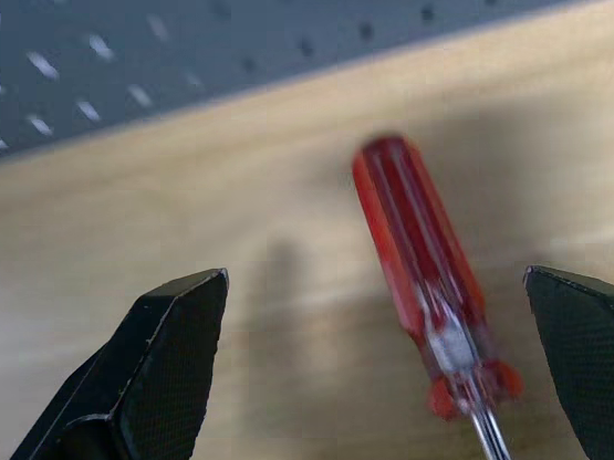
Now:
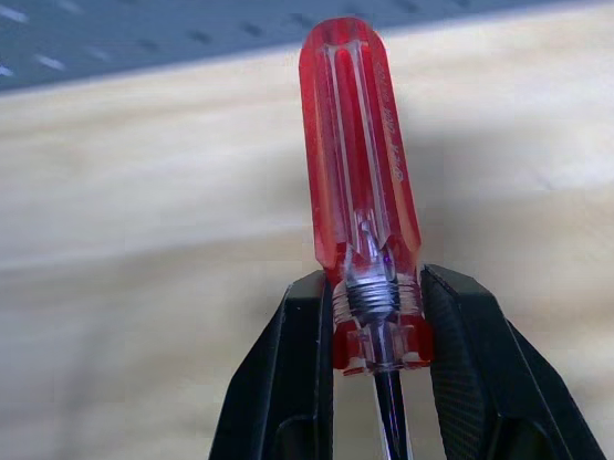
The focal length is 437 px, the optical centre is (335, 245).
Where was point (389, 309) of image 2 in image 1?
moved
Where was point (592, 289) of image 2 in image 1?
out of view
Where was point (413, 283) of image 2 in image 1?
on the gripper
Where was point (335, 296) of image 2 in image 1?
on the gripper
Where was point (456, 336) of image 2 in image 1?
on the gripper
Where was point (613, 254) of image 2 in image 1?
out of view
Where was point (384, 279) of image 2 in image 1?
moved
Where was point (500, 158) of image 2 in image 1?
out of view
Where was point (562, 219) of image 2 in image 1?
out of view
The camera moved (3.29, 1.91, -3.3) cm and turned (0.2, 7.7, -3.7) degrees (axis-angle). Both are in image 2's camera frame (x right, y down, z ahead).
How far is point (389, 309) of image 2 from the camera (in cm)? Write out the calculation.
Match in image 1: it moved, so can't triangulate
Estimated depth ≈ 8.6 cm
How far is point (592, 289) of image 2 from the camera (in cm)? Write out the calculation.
Match in image 1: out of view, so can't triangulate
Estimated depth ≈ 15.7 cm
